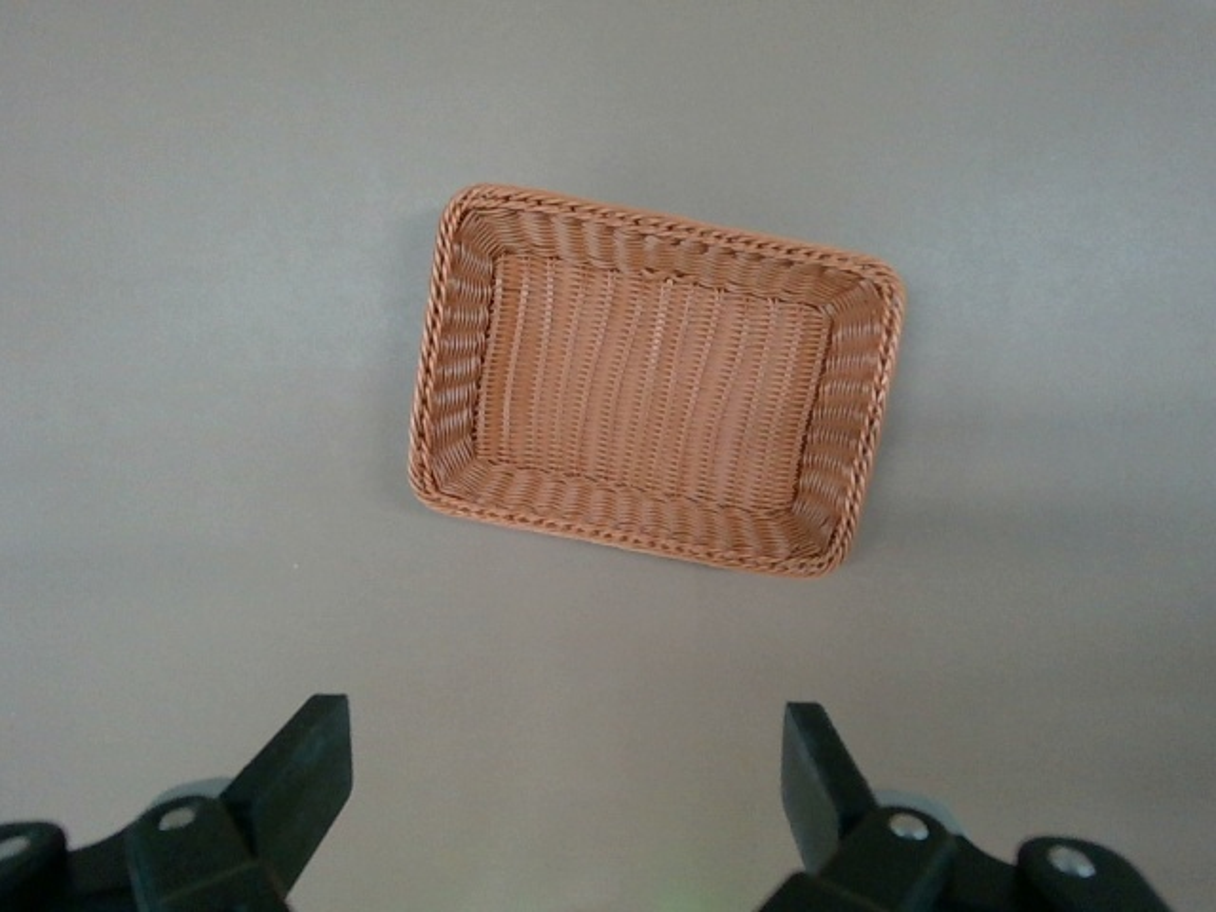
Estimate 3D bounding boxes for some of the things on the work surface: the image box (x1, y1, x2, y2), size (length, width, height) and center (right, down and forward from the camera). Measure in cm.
1. brown wicker basket: [410, 184, 902, 576], [34.1, 24.7, 6.5], [3.3, -5.5, 57.8] cm

